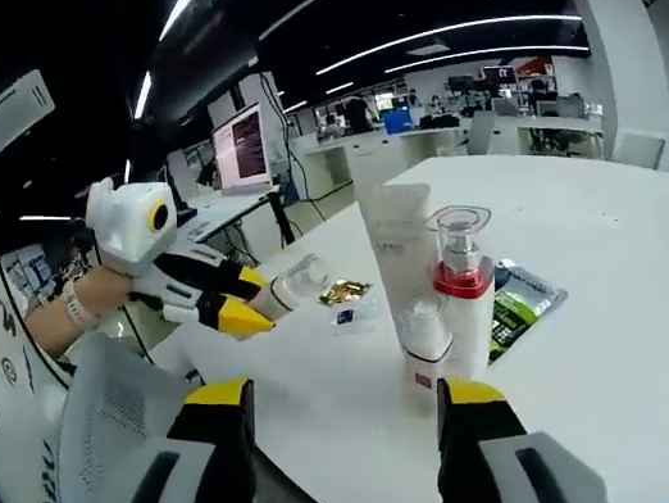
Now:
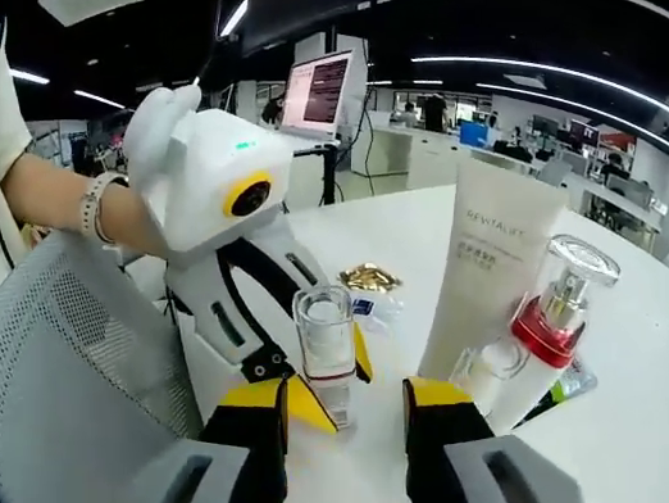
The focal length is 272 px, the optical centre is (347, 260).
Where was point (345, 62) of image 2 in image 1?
[256, 114]
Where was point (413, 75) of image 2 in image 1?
[324, 86]
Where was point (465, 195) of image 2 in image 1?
[367, 211]
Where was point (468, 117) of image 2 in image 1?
[389, 105]
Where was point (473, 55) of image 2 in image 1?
[371, 47]
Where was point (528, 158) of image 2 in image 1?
[455, 122]
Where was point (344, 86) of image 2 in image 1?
[262, 135]
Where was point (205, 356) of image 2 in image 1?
hidden
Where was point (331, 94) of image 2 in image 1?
[255, 147]
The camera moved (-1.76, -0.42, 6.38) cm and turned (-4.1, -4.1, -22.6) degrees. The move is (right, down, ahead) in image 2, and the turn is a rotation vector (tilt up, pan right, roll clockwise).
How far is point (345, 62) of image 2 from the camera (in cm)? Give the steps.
Match in image 1: (256, 114)
Lens distortion: too large to triangulate
Depth by eye ≈ 51.0 cm
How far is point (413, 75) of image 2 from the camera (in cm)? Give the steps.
Match in image 1: (324, 86)
Lens distortion: too large to triangulate
Depth by eye ≈ 430.8 cm
